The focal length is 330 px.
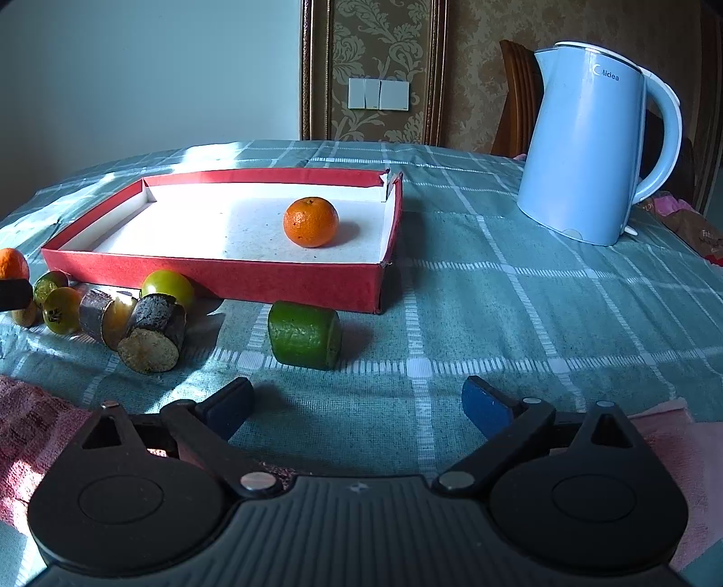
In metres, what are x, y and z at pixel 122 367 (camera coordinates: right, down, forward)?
(-0.137, 0.039, 0.160)

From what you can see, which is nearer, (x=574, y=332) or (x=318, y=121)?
(x=574, y=332)

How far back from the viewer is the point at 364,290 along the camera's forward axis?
0.196 metres

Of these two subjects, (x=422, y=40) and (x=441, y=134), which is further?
(x=441, y=134)

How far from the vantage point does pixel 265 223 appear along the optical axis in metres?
0.304

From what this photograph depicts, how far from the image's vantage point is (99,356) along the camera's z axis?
16.4cm

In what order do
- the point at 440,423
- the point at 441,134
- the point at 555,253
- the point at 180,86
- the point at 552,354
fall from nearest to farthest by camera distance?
the point at 440,423 < the point at 552,354 < the point at 555,253 < the point at 180,86 < the point at 441,134

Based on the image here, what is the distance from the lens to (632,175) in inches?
10.91

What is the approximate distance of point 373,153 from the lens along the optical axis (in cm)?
55.9

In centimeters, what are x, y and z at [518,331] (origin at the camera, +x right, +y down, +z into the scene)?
(10.3, 2.0, 19.8)

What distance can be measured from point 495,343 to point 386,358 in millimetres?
68

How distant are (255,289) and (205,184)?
229 mm

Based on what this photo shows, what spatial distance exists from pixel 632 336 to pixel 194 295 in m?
0.323

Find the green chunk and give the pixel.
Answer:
(305, 335)

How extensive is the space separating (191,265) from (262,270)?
48 millimetres

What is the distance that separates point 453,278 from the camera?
24.3 centimetres

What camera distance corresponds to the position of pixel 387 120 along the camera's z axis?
858 millimetres

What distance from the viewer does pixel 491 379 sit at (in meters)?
0.168
